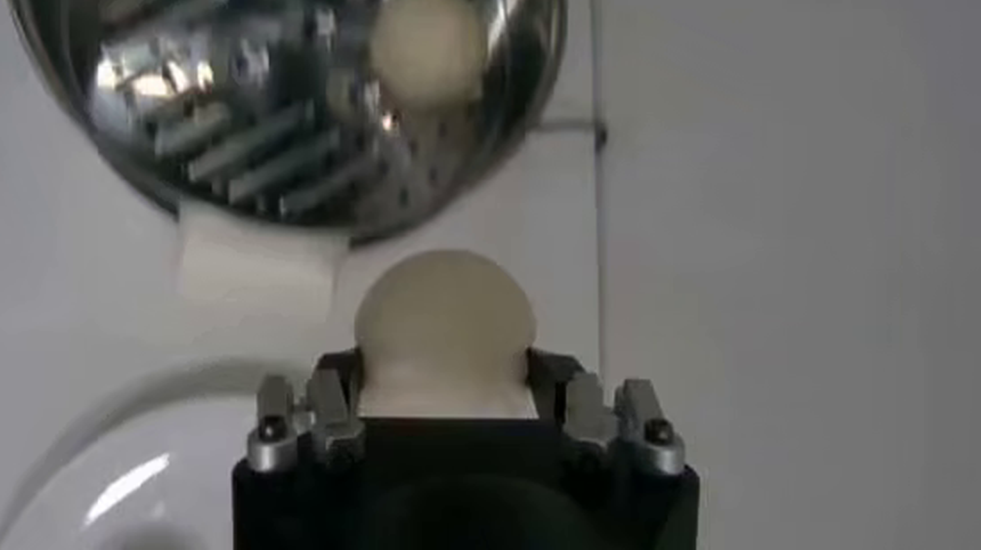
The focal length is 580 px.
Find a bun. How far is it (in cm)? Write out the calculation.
Location: (442, 323)
Endpoints: (355, 333), (535, 333)
Apparent size = 535 - 355 = 180 px
Actual size ≈ 7.1 cm
Distance = focal length · actual size / apparent size = 580 · 7.1 / 180 = 22.9 cm
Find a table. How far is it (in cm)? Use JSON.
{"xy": [770, 162], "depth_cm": 65.5}
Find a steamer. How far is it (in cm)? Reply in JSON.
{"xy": [143, 66], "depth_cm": 36.7}
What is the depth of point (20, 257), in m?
0.452
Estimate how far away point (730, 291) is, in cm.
60.9
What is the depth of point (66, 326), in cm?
45.1
